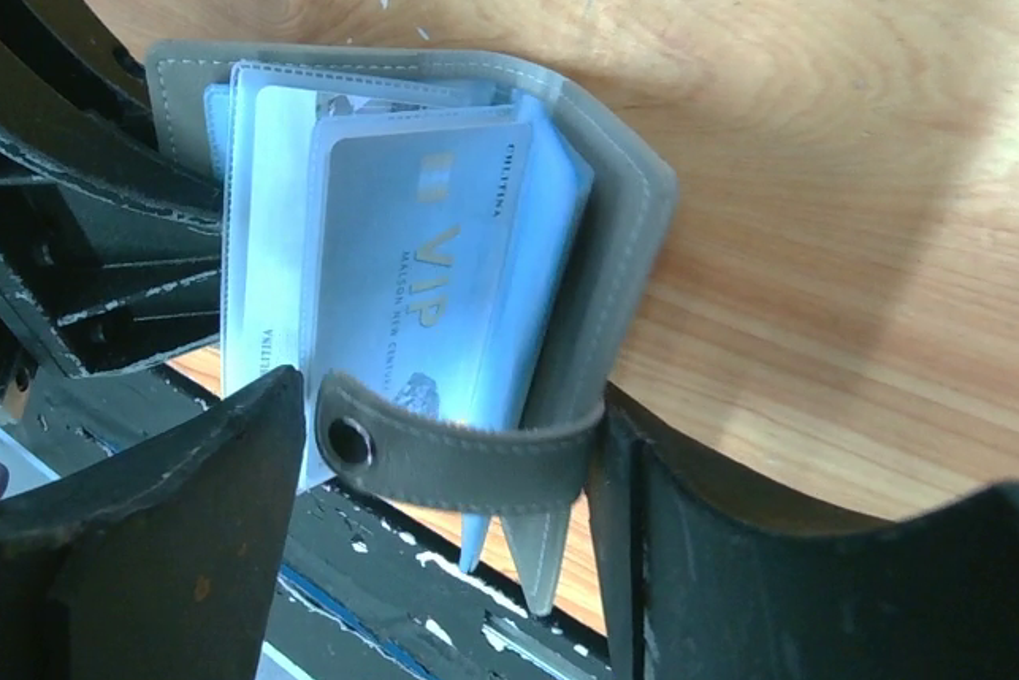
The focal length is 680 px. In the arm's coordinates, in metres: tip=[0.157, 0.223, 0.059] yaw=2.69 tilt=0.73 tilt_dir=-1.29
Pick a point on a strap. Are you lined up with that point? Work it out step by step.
Strap: at (420, 462)
Where the gripper would land if lowered vertically: (439, 382)
Offset right in the picture ≈ 0.018 m, after correcting for the viewing angle (in raw pixels, the point is left of the landing spot)
Offset up in the picture ≈ 0.006 m, after correcting for the viewing angle (in raw pixels, the point is below the landing spot)
Picture right, in the arm's axes = (cos(yaw), sin(yaw)) = (cos(2.69), sin(2.69)) = (-0.900, 0.436)
Picture up, in the arm's axes = (-sin(yaw), cos(yaw)) = (-0.436, -0.900)
Move = offset right × picture right + offset up × picture up = 0.018 × (-0.900, 0.436) + 0.006 × (-0.436, -0.900) = (-0.019, 0.002) m
Goal = tip + move = (0.157, 0.223) + (-0.019, 0.002) = (0.138, 0.225) m
Distance to move = √((-0.019)² + 0.002²) = 0.019 m
Lined up (within 0.02 m)? 0.019 < 0.02, so yes
